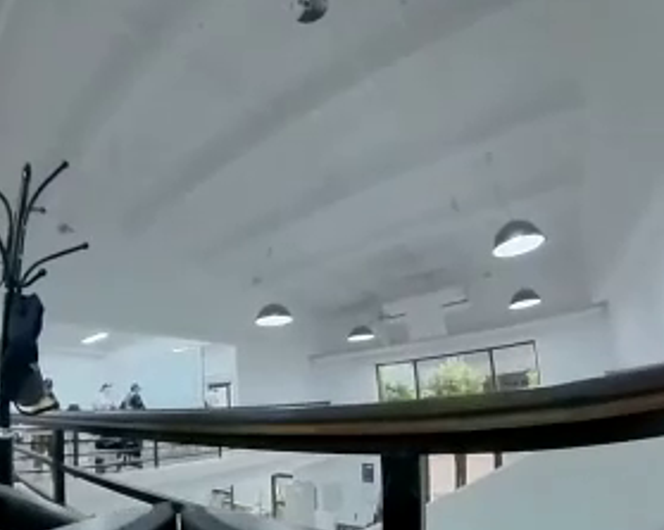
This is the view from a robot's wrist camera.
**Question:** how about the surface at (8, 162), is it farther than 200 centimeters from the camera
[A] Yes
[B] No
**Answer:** [A]

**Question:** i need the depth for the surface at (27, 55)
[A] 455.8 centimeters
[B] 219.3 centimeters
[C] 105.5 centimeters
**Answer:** [B]

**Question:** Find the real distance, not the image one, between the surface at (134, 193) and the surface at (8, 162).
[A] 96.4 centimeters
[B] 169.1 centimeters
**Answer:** [B]

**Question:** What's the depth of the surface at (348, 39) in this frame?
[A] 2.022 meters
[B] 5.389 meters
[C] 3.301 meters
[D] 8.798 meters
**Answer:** [C]

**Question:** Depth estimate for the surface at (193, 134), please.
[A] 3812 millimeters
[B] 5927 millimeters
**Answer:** [A]

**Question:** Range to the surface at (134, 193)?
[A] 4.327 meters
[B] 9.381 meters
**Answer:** [A]

